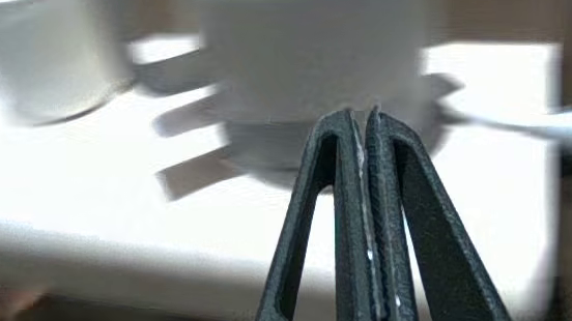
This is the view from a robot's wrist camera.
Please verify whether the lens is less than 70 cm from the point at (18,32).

yep

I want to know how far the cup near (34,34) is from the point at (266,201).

20.1 cm

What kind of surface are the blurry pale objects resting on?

A bright white flat surface

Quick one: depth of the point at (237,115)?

36.8 cm

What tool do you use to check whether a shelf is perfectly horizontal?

A spirit level

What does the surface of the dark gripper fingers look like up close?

It looks rough and grainy, with a few small shiny specks.

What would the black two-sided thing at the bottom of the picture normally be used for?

It is a gripper, used for grasping and holding objects.

